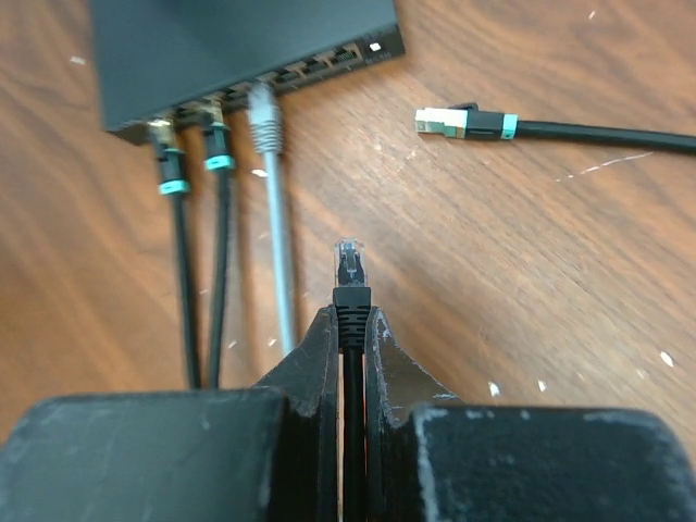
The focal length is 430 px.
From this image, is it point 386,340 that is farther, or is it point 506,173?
point 506,173

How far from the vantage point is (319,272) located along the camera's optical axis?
8.16 inches

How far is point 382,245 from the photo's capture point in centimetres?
20.0

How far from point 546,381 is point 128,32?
0.264 metres

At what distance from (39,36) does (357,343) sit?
298 millimetres

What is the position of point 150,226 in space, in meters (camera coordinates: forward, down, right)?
(0.235, -0.023, -0.114)

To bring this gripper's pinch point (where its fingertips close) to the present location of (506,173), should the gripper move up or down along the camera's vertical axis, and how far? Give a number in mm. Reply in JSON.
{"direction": "up", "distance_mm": 60}

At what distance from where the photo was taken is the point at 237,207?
8.74 inches

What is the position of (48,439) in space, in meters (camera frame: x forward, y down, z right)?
(0.031, 0.013, -0.023)

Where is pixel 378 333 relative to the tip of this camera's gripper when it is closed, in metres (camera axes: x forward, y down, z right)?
(-0.031, 0.000, 0.008)

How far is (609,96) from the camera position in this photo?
0.590 ft

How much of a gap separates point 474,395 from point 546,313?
4.6 cm

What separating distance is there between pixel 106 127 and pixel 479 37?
0.191m

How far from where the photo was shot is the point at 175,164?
0.220 metres

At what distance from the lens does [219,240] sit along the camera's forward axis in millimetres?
212

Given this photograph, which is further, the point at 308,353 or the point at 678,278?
the point at 678,278

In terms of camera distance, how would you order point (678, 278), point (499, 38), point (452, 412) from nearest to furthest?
point (452, 412), point (678, 278), point (499, 38)

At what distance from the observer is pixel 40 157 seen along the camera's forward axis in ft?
0.856

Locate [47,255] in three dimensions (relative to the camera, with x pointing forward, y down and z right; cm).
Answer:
(25.3, -0.8, -18.5)

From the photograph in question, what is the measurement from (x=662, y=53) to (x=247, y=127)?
0.192 metres

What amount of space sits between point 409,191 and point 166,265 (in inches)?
5.33

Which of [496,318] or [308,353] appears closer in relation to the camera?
[308,353]

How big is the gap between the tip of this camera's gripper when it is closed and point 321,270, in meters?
0.062

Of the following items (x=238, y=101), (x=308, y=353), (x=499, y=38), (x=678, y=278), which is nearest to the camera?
(x=308, y=353)

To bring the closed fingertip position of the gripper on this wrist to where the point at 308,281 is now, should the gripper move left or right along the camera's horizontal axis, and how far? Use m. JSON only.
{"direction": "left", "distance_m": 0.022}

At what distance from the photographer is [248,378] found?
0.698ft

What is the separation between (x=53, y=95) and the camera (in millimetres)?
262
